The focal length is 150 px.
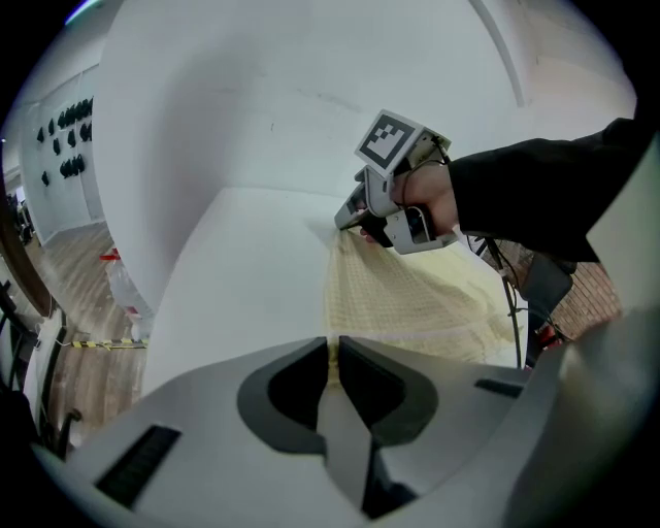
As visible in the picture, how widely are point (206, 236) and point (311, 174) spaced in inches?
14.14

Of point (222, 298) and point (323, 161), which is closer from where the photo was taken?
point (222, 298)

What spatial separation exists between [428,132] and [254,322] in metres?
0.240

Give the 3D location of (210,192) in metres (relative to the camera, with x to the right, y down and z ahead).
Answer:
(-0.322, -0.194, 0.335)

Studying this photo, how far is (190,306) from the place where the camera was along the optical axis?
0.103 meters

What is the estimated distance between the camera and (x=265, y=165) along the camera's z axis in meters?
0.360

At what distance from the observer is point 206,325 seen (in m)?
0.098

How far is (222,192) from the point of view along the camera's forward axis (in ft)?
1.036

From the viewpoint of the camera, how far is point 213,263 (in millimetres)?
147

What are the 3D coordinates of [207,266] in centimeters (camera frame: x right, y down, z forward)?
(-13.1, 0.3, 14.1)

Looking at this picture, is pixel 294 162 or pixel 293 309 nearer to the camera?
pixel 293 309

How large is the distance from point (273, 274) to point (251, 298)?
38 millimetres

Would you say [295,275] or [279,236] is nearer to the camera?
[295,275]

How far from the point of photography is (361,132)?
1.296 feet

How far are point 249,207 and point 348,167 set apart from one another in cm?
34.5

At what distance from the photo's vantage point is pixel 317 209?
35.5 centimetres

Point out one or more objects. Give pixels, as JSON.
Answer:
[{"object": "pants", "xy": [413, 300]}]

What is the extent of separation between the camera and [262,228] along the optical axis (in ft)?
0.750
